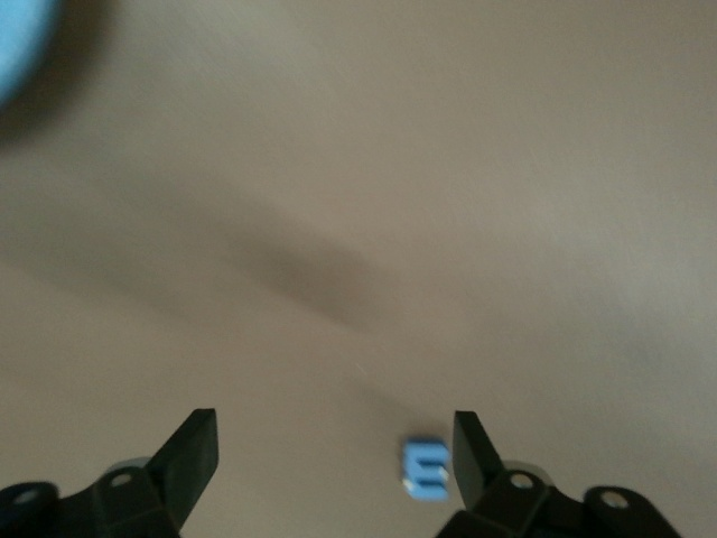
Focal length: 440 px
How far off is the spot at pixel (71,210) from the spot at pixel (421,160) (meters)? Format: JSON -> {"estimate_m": 0.188}
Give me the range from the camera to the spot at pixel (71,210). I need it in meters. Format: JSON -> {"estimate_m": 0.231}
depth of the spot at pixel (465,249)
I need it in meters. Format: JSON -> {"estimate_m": 0.227}
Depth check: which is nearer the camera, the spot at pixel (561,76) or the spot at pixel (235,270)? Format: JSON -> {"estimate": "spot at pixel (561,76)"}
